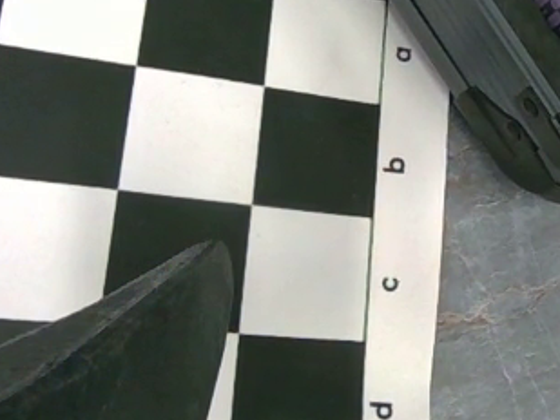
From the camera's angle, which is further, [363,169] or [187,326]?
[363,169]

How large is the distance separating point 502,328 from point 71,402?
0.576ft

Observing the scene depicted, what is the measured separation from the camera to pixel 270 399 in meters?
0.23

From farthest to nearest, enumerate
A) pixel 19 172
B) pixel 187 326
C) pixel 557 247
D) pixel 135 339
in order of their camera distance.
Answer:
pixel 557 247 > pixel 19 172 > pixel 187 326 > pixel 135 339

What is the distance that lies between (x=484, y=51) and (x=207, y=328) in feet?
0.38

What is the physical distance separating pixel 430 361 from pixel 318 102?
87 millimetres

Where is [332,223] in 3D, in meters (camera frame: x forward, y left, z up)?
(0.240, -0.017, -0.004)

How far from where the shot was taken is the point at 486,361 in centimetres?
24.1

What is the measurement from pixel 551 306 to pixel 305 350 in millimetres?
82

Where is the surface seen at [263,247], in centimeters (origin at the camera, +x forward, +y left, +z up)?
(23.6, 0.4, -1.1)

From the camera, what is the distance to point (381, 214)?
243 mm

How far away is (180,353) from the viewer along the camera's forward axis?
0.13 m

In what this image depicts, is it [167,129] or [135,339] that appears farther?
[167,129]

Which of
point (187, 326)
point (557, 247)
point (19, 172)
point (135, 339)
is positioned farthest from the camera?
point (557, 247)

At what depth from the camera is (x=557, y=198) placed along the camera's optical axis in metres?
0.22

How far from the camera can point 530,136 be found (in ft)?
0.70

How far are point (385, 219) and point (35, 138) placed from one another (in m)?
0.10

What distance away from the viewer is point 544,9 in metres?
0.20

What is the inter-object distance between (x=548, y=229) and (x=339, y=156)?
0.244 ft

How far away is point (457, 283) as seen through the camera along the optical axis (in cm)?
24.4

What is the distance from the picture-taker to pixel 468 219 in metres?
0.25

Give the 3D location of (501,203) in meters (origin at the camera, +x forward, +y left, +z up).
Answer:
(0.250, -0.073, 0.002)

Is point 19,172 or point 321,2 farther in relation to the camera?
point 321,2
